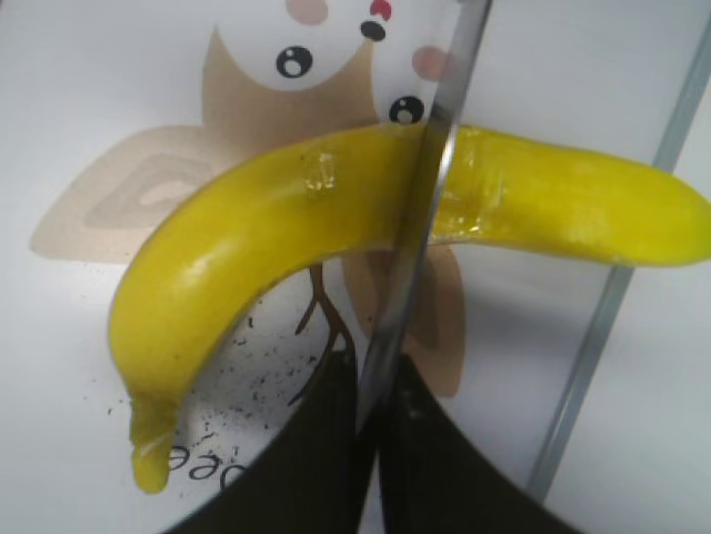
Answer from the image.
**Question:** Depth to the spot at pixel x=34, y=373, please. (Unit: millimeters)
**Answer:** Approximately 150 millimeters.

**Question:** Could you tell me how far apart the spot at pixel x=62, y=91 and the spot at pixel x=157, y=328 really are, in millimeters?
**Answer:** Approximately 69 millimeters.

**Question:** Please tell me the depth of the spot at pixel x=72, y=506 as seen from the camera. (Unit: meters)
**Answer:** Approximately 0.156 meters.

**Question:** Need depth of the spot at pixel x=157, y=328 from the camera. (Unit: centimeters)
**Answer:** Approximately 12.4 centimeters.

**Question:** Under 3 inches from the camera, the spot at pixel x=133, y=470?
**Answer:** No.

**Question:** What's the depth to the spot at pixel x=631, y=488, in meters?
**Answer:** Approximately 0.191 meters.

